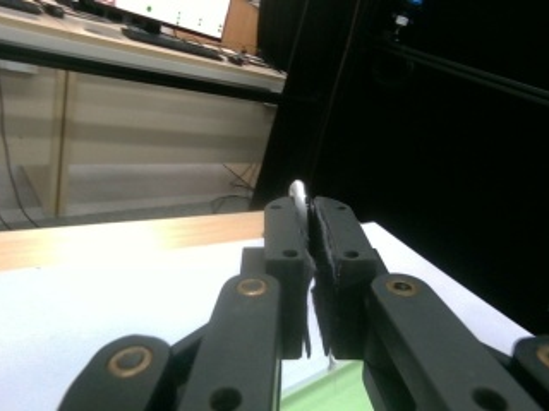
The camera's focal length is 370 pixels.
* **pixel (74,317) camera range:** 0.343 m.
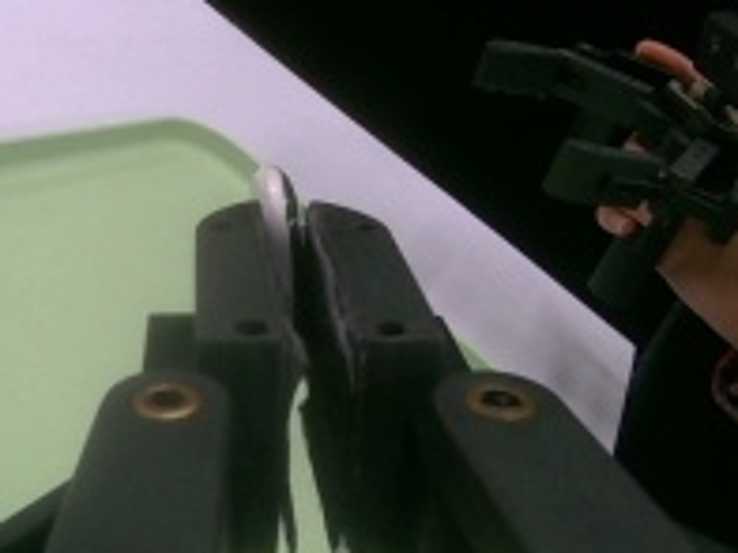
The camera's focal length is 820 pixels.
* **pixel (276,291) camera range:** 0.089 m.
